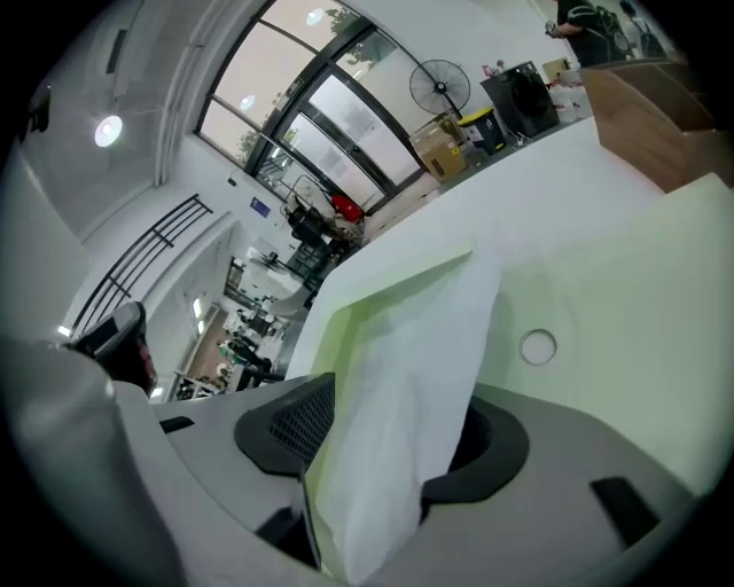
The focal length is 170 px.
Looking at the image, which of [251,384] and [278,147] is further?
[278,147]

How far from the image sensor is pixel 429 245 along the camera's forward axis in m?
0.259

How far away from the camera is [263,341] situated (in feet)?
14.609

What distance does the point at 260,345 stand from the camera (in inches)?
172.12

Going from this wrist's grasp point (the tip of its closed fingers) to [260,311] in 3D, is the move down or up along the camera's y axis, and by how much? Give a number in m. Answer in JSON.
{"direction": "down", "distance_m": 0.617}

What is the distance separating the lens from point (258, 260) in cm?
360.0

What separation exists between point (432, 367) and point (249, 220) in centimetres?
443.6

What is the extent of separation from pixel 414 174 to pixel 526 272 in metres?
3.273

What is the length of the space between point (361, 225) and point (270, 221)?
1963 millimetres

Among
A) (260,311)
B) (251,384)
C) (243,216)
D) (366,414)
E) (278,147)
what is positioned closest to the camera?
(366,414)

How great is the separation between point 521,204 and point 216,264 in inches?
232.31

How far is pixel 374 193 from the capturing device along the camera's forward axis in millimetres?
2974

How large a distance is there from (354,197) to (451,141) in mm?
1963

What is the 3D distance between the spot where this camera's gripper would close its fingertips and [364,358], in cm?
11.7

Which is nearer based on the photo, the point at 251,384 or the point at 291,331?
the point at 251,384

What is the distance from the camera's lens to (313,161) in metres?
2.575

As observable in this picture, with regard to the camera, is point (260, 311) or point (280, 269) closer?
point (280, 269)

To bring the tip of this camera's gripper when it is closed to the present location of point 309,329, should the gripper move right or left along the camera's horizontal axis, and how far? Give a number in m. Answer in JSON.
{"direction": "left", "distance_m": 0.162}

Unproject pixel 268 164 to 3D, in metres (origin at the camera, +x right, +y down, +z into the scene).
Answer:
(-2.050, -2.454, 2.579)

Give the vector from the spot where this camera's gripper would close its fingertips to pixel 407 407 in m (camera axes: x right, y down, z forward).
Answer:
(0.037, 0.055, 0.036)

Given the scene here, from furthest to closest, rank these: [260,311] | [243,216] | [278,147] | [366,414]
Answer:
[260,311] > [243,216] > [278,147] > [366,414]

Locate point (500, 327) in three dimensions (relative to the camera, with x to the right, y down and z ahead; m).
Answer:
(0.105, 0.030, 0.126)

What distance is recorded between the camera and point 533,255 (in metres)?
0.132

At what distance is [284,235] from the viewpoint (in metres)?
3.416

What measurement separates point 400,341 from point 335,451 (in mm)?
154

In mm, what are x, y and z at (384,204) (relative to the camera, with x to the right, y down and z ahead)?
(179, -1678, 3122)

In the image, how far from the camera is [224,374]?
444.6cm
